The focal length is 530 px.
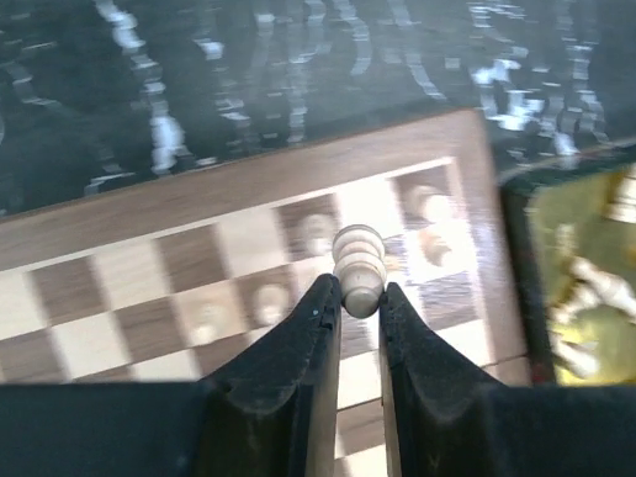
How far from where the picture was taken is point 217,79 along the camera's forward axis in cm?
27.8

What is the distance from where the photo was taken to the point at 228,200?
0.878 feet

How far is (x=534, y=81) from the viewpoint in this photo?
288 mm

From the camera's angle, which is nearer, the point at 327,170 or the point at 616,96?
the point at 327,170

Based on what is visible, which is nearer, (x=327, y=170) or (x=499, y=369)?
(x=327, y=170)

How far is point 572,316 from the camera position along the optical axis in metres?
0.312

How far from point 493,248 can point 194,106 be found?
0.574ft

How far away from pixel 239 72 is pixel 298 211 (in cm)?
7.9

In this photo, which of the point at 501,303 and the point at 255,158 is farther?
the point at 501,303

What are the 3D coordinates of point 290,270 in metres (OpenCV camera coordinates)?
(-0.013, 0.016, 0.277)

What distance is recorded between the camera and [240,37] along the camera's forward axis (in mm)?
274

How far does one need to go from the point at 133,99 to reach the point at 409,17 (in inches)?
5.87

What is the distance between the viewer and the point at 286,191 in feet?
0.881

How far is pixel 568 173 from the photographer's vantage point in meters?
0.256

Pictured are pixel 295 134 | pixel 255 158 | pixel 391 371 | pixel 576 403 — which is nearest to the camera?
pixel 576 403

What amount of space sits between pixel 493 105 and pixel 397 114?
0.055 meters

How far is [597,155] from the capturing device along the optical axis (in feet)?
0.946

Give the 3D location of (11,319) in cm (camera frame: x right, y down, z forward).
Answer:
(-14.8, 3.9, 27.4)

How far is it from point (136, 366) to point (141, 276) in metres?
0.048

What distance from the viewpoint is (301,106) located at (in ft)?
0.931

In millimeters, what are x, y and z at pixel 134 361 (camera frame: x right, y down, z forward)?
(-92, 63, 282)

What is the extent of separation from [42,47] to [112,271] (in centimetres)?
11.5

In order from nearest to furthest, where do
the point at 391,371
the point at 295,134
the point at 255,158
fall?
the point at 391,371, the point at 255,158, the point at 295,134
